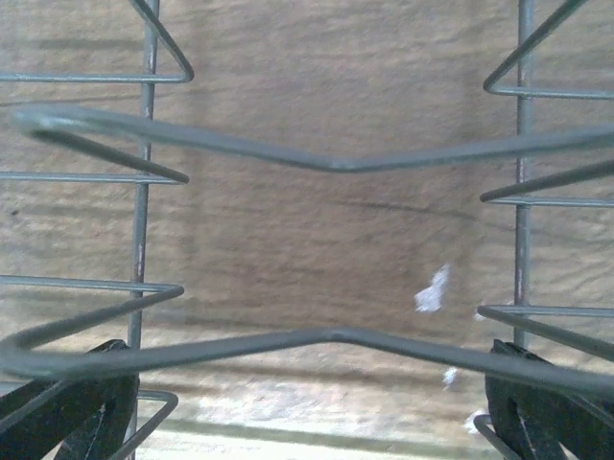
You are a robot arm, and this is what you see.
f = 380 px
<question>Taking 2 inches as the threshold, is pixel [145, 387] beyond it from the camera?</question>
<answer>Yep</answer>
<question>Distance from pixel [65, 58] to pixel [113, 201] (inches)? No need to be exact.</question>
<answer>Around 2 inches</answer>
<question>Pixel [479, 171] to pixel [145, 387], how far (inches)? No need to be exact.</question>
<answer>Around 5 inches</answer>
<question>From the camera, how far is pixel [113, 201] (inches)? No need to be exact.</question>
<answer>Around 5 inches</answer>
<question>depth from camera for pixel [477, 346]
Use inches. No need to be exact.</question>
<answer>Around 5 inches</answer>
